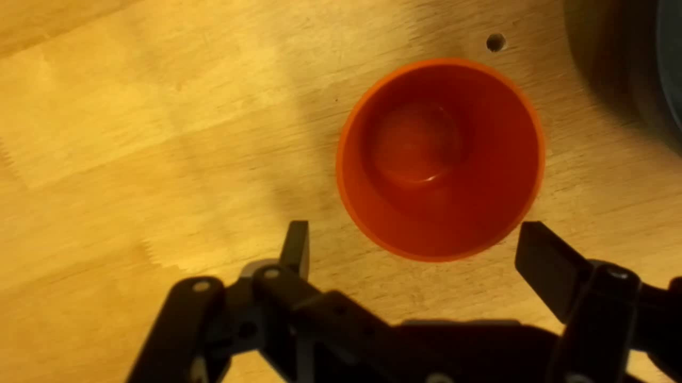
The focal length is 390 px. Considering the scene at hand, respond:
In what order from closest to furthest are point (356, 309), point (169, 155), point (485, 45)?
point (356, 309) → point (485, 45) → point (169, 155)

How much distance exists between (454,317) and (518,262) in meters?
0.103

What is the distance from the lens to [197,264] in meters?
0.258

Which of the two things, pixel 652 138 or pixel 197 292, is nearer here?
pixel 197 292

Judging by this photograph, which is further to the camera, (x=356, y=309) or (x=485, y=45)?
(x=485, y=45)

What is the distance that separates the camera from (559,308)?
0.131 metres

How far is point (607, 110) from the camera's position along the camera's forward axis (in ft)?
0.698

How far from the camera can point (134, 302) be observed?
27.0 cm

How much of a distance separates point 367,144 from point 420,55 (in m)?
0.056

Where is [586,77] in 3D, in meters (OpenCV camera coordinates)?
(0.131, -0.062, 0.210)

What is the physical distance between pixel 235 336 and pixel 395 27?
17.5 centimetres

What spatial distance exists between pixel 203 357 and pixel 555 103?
8.39 inches

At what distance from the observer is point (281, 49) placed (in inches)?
8.65

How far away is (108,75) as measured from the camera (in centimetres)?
23.2

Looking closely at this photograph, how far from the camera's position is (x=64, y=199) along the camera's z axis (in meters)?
0.255

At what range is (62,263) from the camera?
267 millimetres

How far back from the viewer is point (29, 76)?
0.775ft

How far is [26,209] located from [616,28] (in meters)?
0.368

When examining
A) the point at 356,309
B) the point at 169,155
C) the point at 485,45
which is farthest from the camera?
the point at 169,155

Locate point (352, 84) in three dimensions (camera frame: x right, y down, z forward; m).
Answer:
(0.006, -0.062, 0.221)

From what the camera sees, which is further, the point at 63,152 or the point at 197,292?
the point at 63,152

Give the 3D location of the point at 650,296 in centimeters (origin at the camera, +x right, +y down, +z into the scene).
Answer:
(8.9, 3.0, 11.3)

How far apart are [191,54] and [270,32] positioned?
0.157 ft
